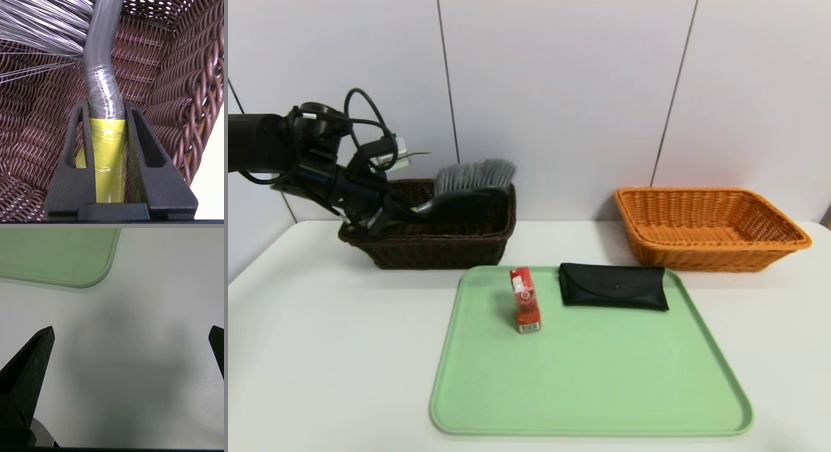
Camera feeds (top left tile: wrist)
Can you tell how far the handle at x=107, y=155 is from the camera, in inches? 4.5 inches
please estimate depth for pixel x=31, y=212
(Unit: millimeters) 196 millimeters
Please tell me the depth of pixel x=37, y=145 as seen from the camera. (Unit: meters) 0.239 meters
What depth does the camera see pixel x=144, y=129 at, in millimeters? 108 millimeters
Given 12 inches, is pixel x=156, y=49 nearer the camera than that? yes
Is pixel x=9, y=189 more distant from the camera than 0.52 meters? no
